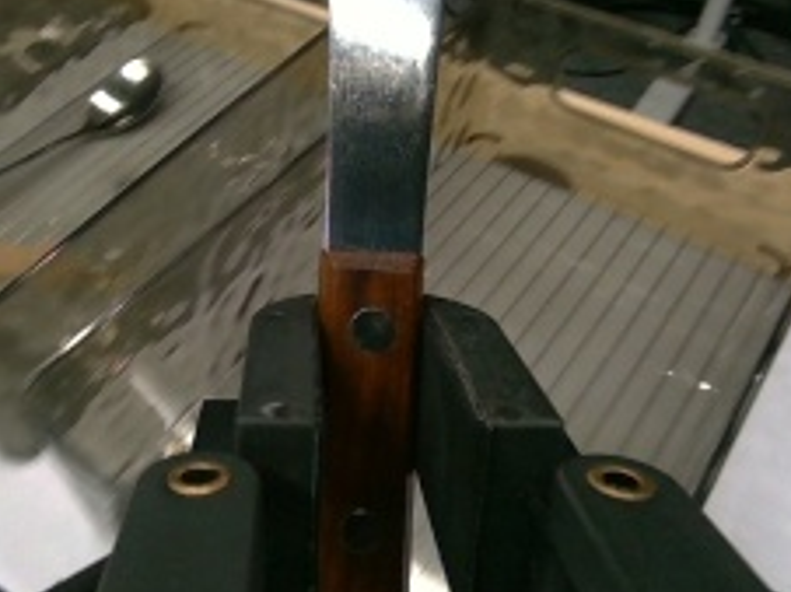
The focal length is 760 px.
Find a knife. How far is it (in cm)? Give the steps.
Position in the image: (386, 145)
Edges: (321, 298), (423, 303)
Apparent size = √((423 - 321)² + (303 - 298)²) = 102 px
Real size ≈ 1.2 cm
Distance = focal length · real size / apparent size = 760 · 1.2 / 102 = 8.9 cm
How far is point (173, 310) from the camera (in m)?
0.241
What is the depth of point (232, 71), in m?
0.415
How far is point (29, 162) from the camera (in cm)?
37.8
